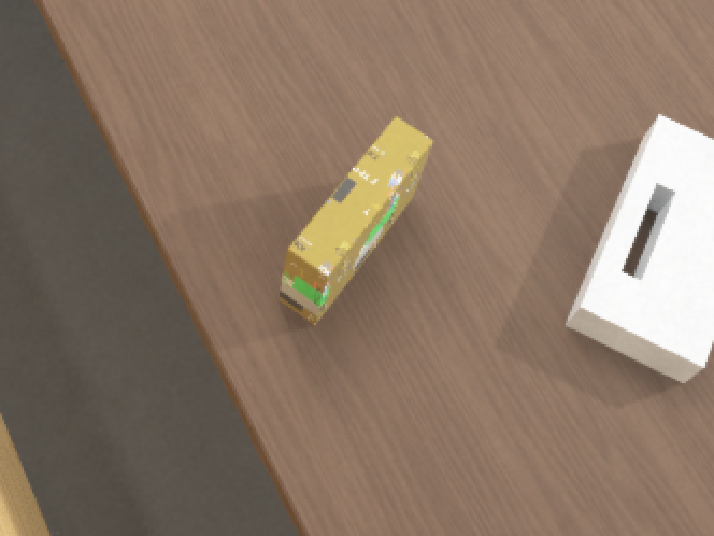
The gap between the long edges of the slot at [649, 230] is 1.6 cm.
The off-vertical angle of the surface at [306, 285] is 0°.
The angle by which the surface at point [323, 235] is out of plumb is 90°.
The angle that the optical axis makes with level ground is 66°.
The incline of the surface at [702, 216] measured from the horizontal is 0°.
